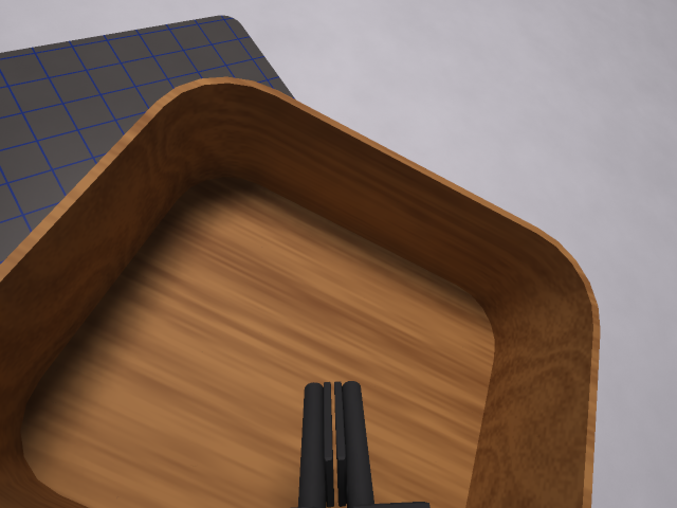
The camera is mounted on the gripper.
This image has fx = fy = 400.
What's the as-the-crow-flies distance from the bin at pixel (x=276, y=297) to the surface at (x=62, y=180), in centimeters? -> about 13.9 centimeters
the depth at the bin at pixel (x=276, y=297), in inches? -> about 9.2 inches
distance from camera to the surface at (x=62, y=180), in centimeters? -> about 23.0 centimeters
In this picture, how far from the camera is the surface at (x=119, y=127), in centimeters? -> about 25.4 centimeters
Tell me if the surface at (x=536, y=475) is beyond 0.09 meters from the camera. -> yes
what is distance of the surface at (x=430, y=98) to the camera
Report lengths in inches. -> about 13.7 inches
